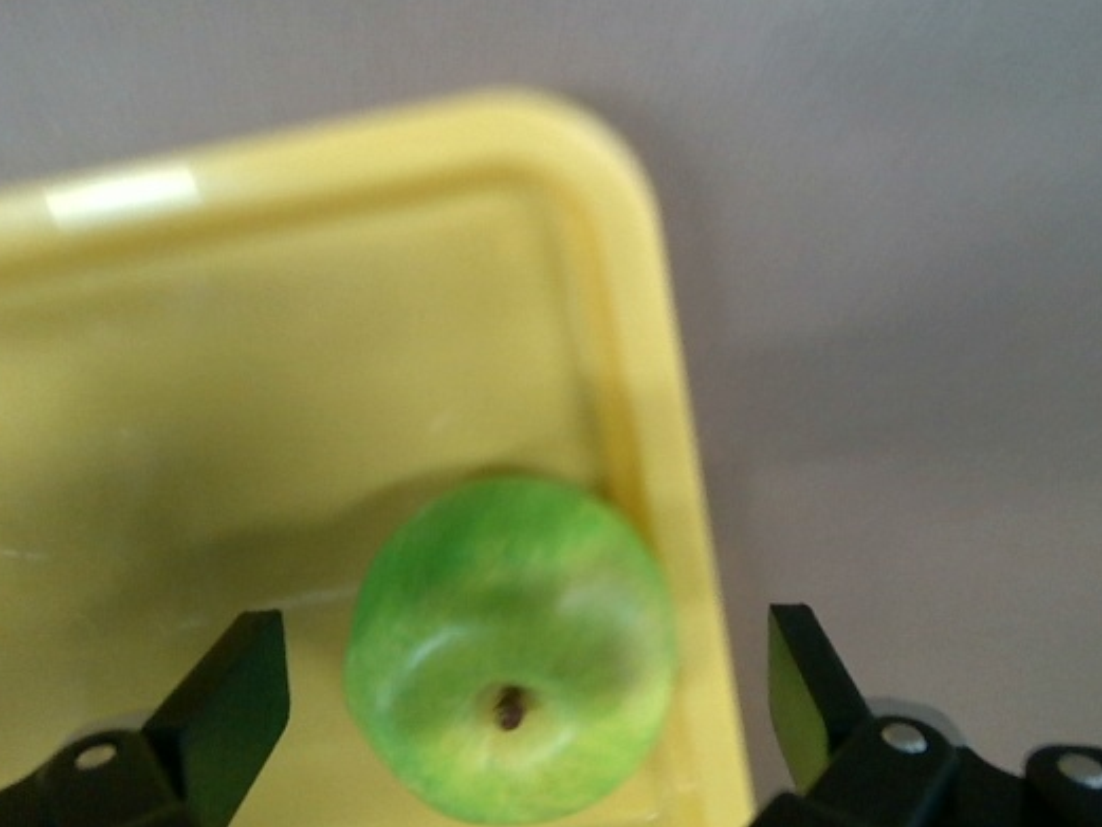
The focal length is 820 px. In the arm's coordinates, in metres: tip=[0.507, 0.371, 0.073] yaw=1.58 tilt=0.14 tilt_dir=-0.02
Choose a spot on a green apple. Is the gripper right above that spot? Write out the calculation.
Green apple: at (508, 671)
Where the gripper would land: (534, 563)
Error right in the picture ≈ -0.006 m
Error up in the picture ≈ -0.021 m
Picture right, in the arm's axes = (cos(yaw), sin(yaw)) = (cos(1.58), sin(1.58)) = (-0.009, 1.000)
Picture up, in the arm's axes = (-sin(yaw), cos(yaw)) = (-1.000, -0.009)
Move = error right × picture right + error up × picture up = -0.006 × (-0.009, 1.000) + (-0.021) × (-1.000, -0.009) = (0.021, -0.006) m
Target = tip + move = (0.507, 0.371) + (0.021, -0.006) = (0.528, 0.365) m
Distance to move = √(0.021² + (-0.006)²) = 0.022 m
Lined up (within 0.02 m)? 0.022 ≥ 0.02, so no
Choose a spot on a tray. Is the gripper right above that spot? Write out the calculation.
Tray: at (193, 373)
Where the gripper would land: (534, 563)
Error right in the picture ≈ -0.095 m
Error up in the picture ≈ 0.032 m
Picture right, in the arm's axes = (cos(yaw), sin(yaw)) = (cos(1.58), sin(1.58)) = (-0.009, 1.000)
Picture up, in the arm's axes = (-sin(yaw), cos(yaw)) = (-1.000, -0.009)
Move = error right × picture right + error up × picture up = -0.095 × (-0.009, 1.000) + 0.032 × (-1.000, -0.009) = (-0.031, -0.095) m
Target = tip + move = (0.507, 0.371) + (-0.031, -0.095) = (0.476, 0.276) m
Distance to move = √((-0.031)² + (-0.095)²) = 0.100 m
Lined up (within 0.02 m)? 0.100 ≥ 0.02, so no
